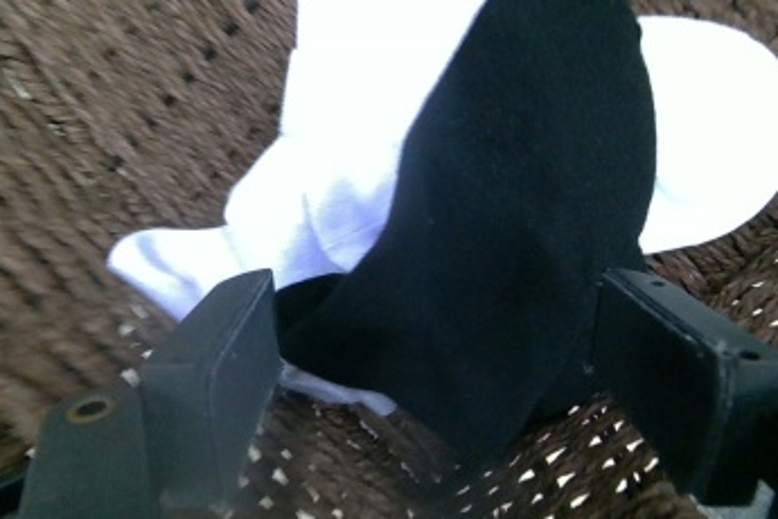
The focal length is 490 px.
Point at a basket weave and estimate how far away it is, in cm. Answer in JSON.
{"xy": [98, 104], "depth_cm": 17.5}
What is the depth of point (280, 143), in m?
0.167
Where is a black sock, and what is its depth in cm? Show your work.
Location: (449, 328)
Opposite edges: (404, 407), (637, 45)
Size in pixels = √((637 − 404)² + (407 − 45)²) = 431 px
Real size ≈ 12.3 cm
Depth = focal length × real size / size in pixels = 490 × 12.3 / 431 = 14.0 cm
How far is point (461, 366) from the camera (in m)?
0.149
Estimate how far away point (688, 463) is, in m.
0.071
